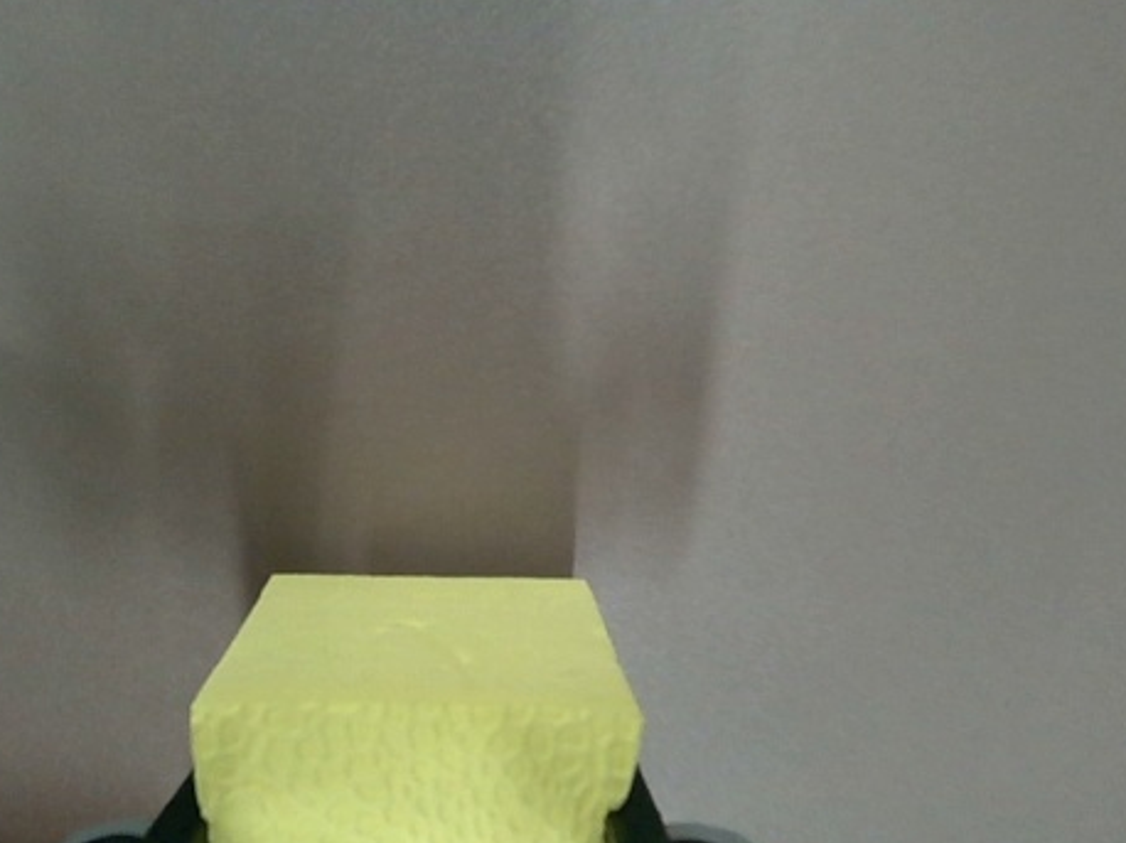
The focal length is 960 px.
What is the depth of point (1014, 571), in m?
0.194
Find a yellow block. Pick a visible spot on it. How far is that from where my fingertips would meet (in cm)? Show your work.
Where the fingertips would meet: at (422, 808), depth ≈ 16.4 cm
Yellow block: at (416, 743), depth ≈ 12.9 cm
Ahead = object depth − fingertip depth = 12.9 − 16.4 = -3.5 cm
Right of the fingertips ≈ 0.1 cm
Down from the fingertips ≈ -2.2 cm
Straight-line distance = √(ahead² + right² + down²) = √((-3.5)² + 0.1² + (-2.2)²) = 4.1 cm
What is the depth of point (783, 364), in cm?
18.5
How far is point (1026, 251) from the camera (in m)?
0.181
